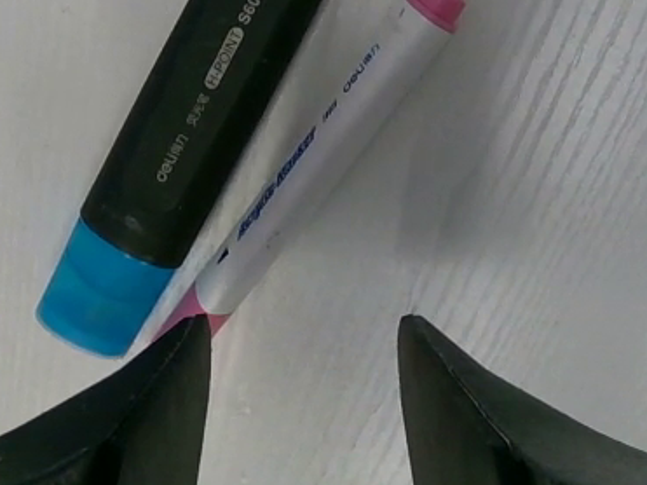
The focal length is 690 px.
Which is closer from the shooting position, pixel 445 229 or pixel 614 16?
pixel 614 16

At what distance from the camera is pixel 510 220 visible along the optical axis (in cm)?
16.2

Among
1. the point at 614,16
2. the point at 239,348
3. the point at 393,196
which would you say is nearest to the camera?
the point at 614,16

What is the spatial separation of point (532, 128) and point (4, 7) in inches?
4.94

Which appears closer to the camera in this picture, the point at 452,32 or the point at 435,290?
the point at 452,32

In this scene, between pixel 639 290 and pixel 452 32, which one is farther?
pixel 639 290

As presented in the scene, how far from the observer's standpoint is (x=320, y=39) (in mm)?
150

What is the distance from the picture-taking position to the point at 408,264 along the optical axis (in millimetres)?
169

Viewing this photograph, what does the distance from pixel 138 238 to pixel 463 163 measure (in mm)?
77

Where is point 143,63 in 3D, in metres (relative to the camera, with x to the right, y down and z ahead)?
(-0.042, -0.042, 0.157)

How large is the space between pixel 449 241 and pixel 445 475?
7.0cm

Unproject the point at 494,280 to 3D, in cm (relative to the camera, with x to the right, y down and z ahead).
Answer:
(4.1, 0.9, 16.8)

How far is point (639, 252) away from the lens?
0.161 metres

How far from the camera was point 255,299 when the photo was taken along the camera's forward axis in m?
0.178

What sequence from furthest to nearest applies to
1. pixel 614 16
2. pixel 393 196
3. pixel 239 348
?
pixel 239 348 > pixel 393 196 > pixel 614 16

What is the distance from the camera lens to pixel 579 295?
0.547 feet

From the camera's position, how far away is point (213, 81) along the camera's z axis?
14.4 cm

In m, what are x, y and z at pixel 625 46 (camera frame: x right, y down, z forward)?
(0.064, -0.041, 0.143)

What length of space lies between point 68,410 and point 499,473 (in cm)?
5.6

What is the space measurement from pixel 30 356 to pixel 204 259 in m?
0.064

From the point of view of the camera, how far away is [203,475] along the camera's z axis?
204 millimetres

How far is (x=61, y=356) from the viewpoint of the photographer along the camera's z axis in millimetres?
194
